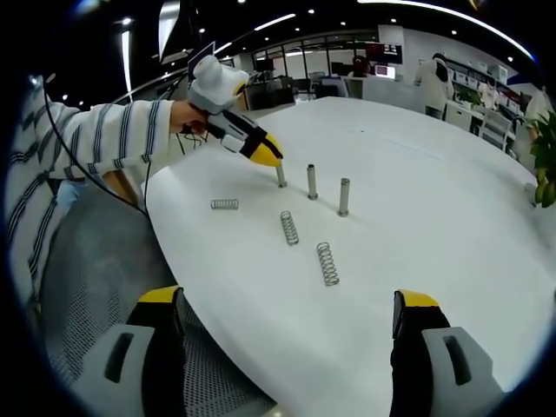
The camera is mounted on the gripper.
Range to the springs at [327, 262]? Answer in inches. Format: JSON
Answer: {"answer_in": 8.1}
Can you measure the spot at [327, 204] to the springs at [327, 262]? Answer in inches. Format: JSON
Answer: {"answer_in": 4.3}
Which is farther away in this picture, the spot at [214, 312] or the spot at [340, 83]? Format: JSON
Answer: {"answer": "spot at [340, 83]"}
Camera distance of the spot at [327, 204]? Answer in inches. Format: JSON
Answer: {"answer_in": 11.2}
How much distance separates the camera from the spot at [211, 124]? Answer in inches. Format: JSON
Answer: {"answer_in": 8.8}
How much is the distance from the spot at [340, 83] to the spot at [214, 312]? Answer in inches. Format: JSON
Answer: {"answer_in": 198.7}
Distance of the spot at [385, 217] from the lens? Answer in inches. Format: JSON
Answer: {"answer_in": 9.6}
